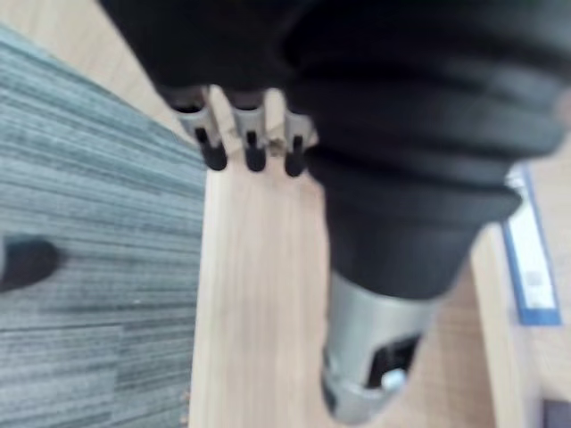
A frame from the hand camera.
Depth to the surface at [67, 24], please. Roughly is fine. 0.31 metres
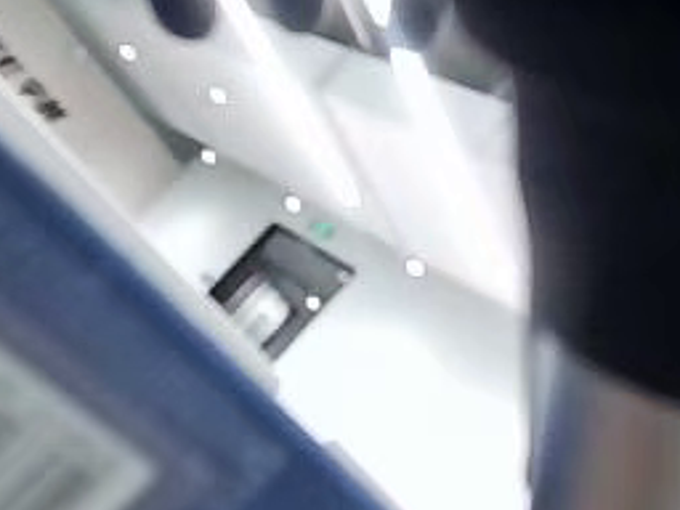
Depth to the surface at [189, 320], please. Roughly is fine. 0.07 metres
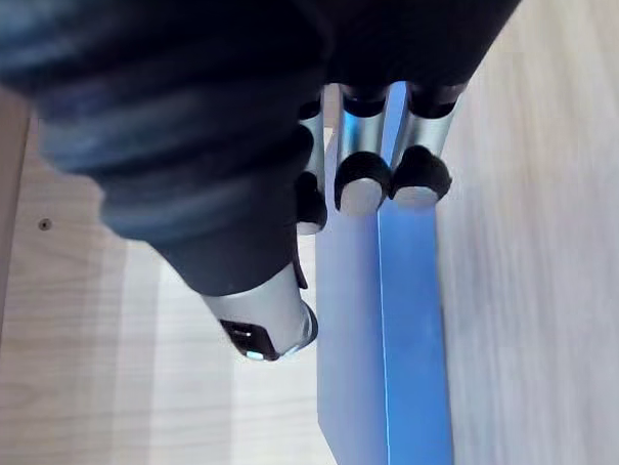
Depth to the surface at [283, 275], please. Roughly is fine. 0.08 metres
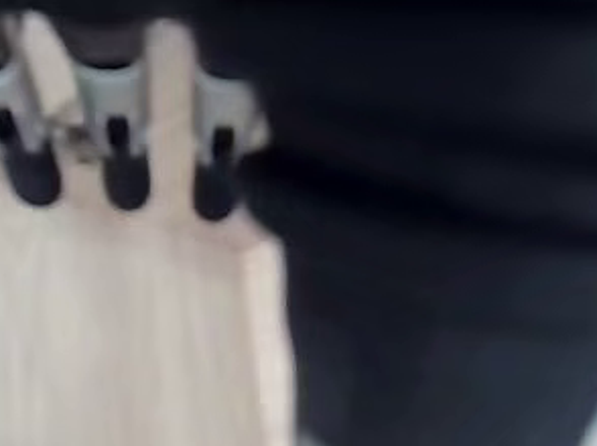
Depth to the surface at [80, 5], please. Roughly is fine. 0.07 metres
